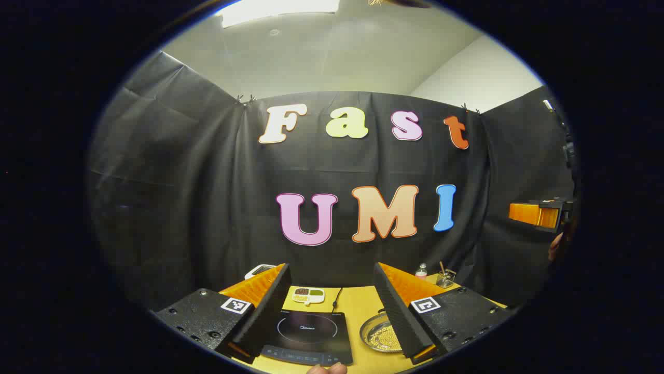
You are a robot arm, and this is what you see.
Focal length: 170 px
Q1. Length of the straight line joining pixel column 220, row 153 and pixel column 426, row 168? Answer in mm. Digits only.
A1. 1188

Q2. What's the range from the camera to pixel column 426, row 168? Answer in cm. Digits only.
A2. 85.6

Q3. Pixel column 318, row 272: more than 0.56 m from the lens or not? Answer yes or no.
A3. Yes

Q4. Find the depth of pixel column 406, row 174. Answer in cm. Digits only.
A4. 85.4

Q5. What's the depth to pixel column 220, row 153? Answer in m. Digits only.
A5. 0.759

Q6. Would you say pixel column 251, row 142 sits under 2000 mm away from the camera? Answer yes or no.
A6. Yes

